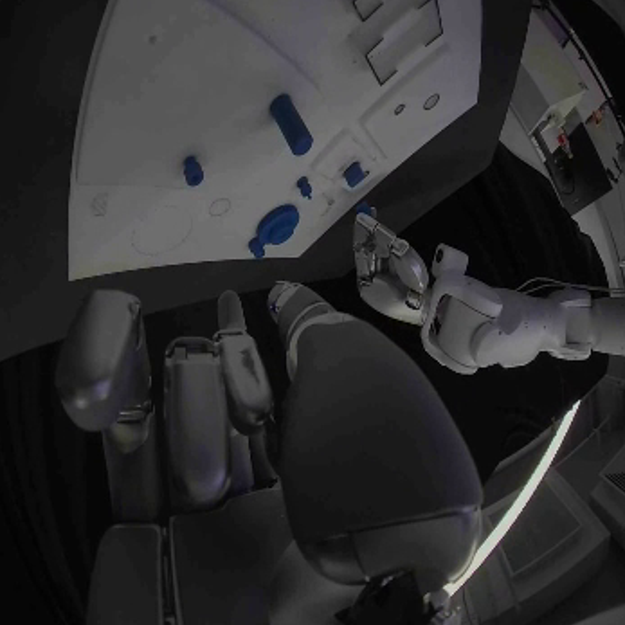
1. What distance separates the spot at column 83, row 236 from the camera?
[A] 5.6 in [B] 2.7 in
[A]
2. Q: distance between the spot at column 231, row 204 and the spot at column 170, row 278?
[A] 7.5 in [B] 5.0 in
[B]
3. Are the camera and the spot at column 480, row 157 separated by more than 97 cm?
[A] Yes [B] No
[B]
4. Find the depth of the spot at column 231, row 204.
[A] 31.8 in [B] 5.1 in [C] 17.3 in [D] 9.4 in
[D]
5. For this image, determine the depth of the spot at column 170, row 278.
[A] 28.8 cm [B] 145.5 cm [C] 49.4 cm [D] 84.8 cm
[A]
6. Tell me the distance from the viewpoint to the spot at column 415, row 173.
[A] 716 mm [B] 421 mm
[B]
